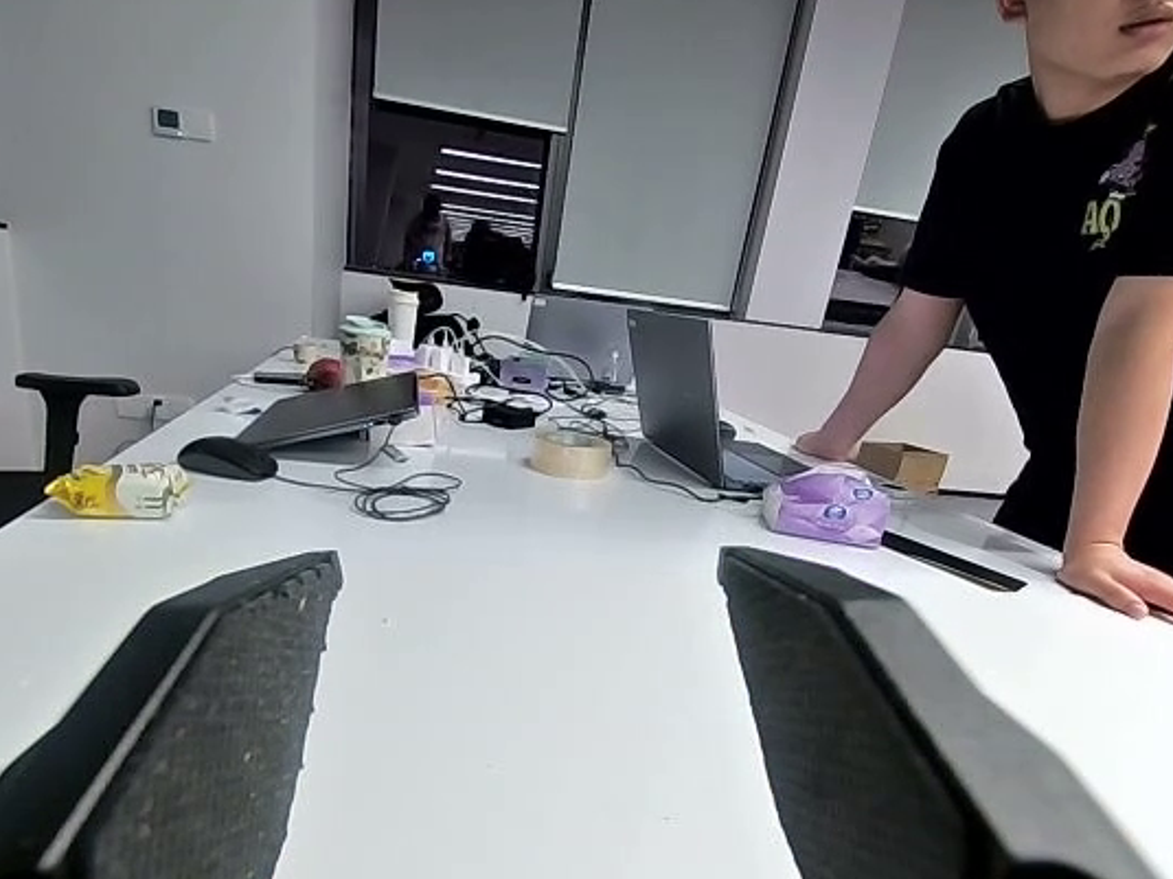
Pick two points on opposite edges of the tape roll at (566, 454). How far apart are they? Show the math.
Real size ~ 10.8 cm
Edges: (533, 454), (612, 454)
Apparent size = 612 - 533 = 79 px
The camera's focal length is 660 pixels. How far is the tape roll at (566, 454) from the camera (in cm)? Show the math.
Distance from the camera = focal length * real size / apparent size = 660 * 10.8 / 79 = 90.2 cm
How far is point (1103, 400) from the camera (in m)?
0.76
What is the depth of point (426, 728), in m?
0.36
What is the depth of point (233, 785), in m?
0.07
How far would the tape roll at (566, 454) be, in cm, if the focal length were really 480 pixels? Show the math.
Distance from the camera = focal length * real size / apparent size = 480 * 10.8 / 79 = 65.6 cm
